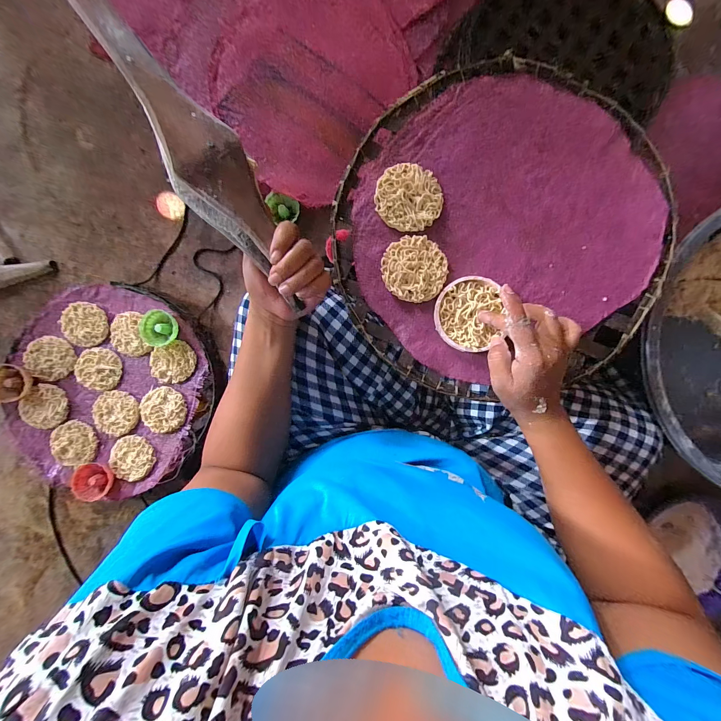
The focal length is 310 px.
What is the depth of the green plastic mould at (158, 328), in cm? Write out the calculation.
Opposite edges: (138, 328), (179, 328)
Physical span ≈ 7.0 cm
Span in the image = 179 - 138 = 41 px
Depth = focal length · physical span / span in the image = 310 · 7.0 / 41 = 52.9 cm
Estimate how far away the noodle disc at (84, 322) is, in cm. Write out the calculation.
Opposite edges: (59, 324), (109, 324)
Physical span ≈ 8.5 cm
Span in the image = 109 - 59 = 50 px
Depth = focal length · physical span / span in the image = 310 · 8.5 / 50 = 52.7 cm
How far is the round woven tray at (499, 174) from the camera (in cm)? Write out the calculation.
Opposite edges: (329, 220), (677, 220)
Physical span ≈ 40.3 cm
Span in the image = 677 - 329 = 348 px
Depth = focal length · physical span / span in the image = 310 · 40.3 / 348 = 35.9 cm
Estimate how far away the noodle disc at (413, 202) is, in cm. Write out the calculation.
Opposite edges: (409, 162), (409, 233)
Physical span ≈ 8.2 cm
Span in the image = 233 - 162 = 71 px
Depth = focal length · physical span / span in the image = 310 · 8.2 / 71 = 35.8 cm
